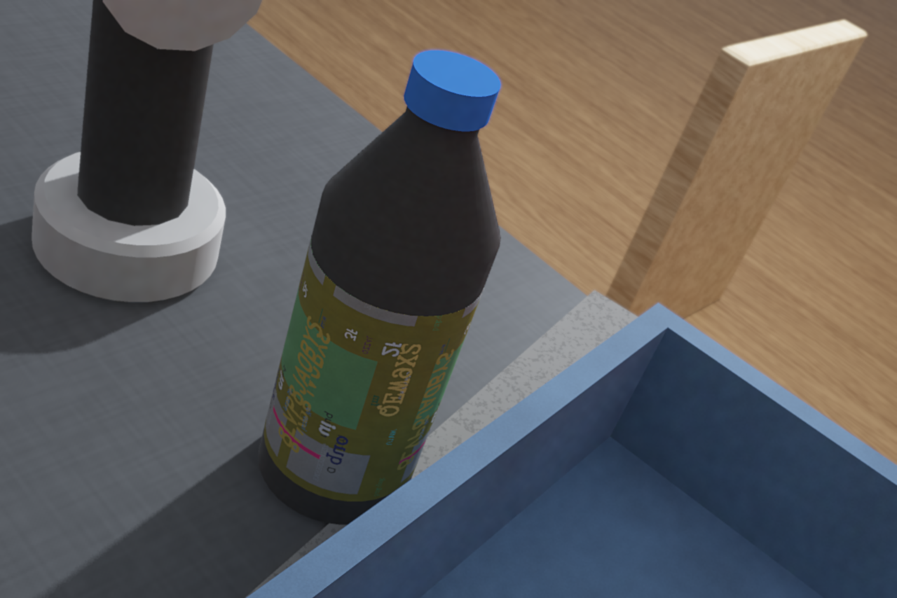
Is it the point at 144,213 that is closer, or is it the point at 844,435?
the point at 844,435

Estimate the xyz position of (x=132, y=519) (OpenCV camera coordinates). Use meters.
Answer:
(-0.123, 0.086, 0.416)

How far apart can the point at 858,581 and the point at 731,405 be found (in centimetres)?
9.3

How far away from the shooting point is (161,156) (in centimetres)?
48.2

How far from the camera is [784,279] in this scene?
7.256 ft

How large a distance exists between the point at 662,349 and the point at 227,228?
0.798 ft

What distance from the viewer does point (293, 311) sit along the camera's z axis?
406mm

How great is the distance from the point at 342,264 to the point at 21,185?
27.1 centimetres

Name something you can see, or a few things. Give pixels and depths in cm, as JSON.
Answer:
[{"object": "bottle", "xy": [385, 299], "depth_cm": 36.6}]

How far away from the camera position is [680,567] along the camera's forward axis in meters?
0.47

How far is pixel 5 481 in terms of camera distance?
0.41m

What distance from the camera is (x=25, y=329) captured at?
478 millimetres

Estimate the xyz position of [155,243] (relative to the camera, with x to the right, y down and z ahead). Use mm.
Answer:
(-136, -26, 495)

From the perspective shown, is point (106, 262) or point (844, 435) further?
point (106, 262)

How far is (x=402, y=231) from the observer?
1.168 feet

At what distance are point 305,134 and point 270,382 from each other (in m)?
0.23

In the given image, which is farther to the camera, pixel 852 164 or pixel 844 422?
pixel 852 164

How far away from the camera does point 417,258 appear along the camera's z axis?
35.8cm
